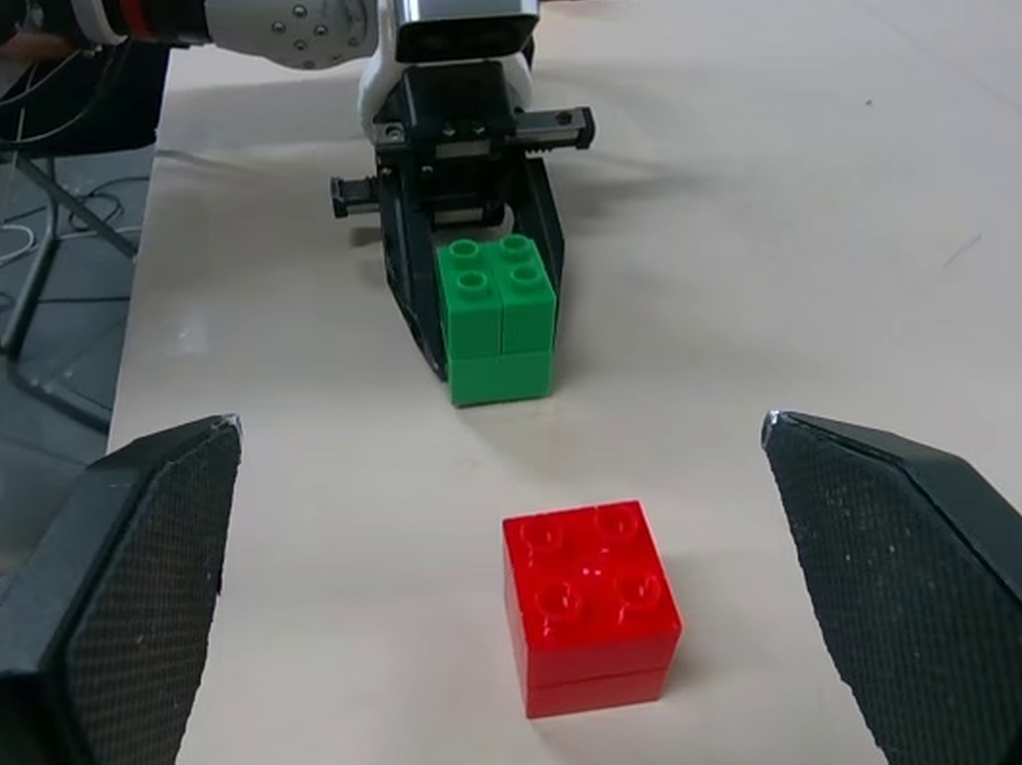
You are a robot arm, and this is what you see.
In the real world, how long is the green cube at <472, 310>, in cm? 3.6 cm.
